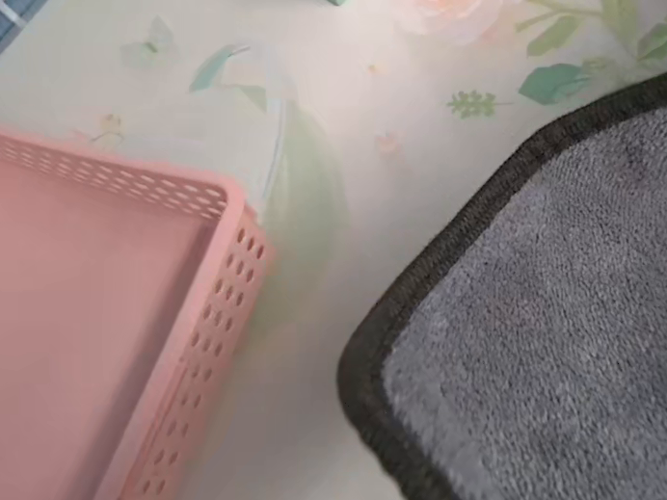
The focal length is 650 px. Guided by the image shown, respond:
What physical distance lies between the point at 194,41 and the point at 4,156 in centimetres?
14.1

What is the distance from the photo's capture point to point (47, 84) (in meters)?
0.55

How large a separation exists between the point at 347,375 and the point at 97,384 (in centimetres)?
39.1

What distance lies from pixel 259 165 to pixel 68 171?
11.3cm

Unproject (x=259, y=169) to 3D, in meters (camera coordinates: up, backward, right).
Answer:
(0.054, -0.470, -0.047)

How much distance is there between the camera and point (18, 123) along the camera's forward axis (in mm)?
551

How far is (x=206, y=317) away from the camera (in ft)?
1.28

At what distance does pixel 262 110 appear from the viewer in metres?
0.48

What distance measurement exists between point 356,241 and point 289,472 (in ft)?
0.42

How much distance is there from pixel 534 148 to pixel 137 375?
370 mm

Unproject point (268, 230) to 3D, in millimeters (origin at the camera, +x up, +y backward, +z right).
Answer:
(14, -454, -38)

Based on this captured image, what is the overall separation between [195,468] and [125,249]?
144 mm

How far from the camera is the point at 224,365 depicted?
0.43 m

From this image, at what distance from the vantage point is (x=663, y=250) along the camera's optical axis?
128mm

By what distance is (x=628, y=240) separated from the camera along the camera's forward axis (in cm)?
12.8

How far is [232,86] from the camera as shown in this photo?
1.635 ft

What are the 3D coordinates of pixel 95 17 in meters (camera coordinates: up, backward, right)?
(0.177, -0.560, -0.182)

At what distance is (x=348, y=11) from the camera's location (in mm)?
486
